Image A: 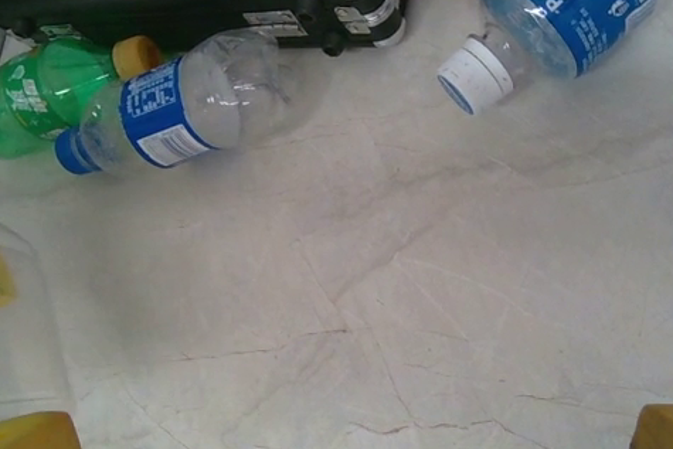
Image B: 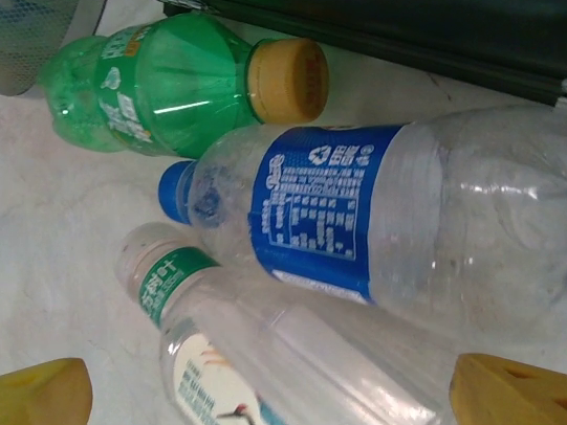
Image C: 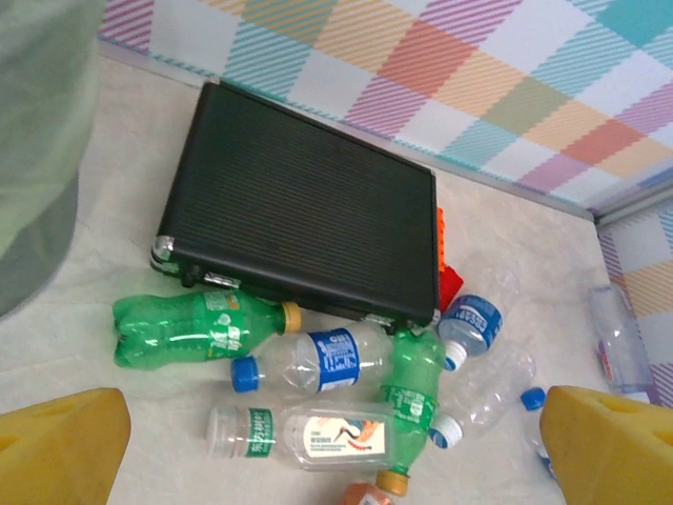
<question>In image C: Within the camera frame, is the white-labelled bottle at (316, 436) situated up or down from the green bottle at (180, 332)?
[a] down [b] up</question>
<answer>a</answer>
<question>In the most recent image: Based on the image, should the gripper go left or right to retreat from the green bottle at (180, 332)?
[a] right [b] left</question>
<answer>a</answer>
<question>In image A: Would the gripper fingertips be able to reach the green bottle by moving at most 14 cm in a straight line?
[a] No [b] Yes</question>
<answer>a</answer>
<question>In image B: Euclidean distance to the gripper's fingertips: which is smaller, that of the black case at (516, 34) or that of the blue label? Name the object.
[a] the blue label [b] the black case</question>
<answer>a</answer>
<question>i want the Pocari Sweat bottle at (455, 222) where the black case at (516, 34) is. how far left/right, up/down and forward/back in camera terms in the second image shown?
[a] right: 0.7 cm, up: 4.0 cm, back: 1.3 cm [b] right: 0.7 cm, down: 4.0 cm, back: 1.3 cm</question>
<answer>a</answer>
